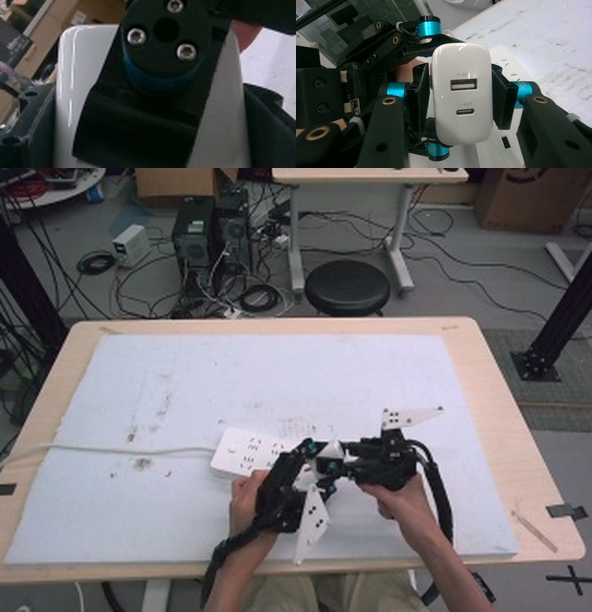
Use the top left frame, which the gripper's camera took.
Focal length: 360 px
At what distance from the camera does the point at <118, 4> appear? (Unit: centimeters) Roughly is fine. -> 268
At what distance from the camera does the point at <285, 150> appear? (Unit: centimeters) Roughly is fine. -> 7
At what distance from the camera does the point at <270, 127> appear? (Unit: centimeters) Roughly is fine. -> 8
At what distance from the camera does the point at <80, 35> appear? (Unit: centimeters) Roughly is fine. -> 9
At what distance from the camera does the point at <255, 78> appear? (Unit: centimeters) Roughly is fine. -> 28
